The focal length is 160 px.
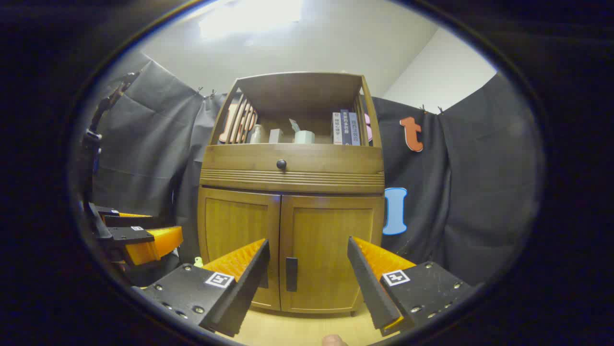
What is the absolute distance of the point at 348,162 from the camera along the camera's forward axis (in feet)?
1.28

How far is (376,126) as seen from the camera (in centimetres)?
46.0

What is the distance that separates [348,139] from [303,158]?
0.34m

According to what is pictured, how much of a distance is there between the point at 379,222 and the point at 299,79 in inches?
28.71

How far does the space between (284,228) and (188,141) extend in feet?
2.76

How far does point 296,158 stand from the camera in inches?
15.57

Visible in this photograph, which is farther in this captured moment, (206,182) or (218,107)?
(218,107)

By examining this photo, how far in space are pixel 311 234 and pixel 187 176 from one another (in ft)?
2.51

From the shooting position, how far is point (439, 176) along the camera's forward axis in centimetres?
76.4

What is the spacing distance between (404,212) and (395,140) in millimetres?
520

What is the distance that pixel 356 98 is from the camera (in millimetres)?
698

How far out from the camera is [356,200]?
36.8cm

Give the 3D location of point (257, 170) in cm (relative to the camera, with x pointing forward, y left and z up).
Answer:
(38.8, 13.0, 1.8)

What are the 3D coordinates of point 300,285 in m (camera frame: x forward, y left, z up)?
(0.321, 0.018, -0.337)

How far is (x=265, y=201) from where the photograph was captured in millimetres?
363

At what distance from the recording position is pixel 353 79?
570 mm

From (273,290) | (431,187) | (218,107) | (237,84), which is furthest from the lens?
(218,107)

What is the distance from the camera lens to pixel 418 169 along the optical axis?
82.2 cm

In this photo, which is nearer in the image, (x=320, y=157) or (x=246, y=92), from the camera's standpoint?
(x=320, y=157)

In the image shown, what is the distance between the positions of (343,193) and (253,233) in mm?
256

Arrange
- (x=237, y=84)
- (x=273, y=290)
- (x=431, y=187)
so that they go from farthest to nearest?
1. (x=431, y=187)
2. (x=237, y=84)
3. (x=273, y=290)

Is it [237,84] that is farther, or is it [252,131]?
[252,131]

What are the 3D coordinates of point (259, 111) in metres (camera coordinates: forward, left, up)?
(0.851, 0.295, 0.461)
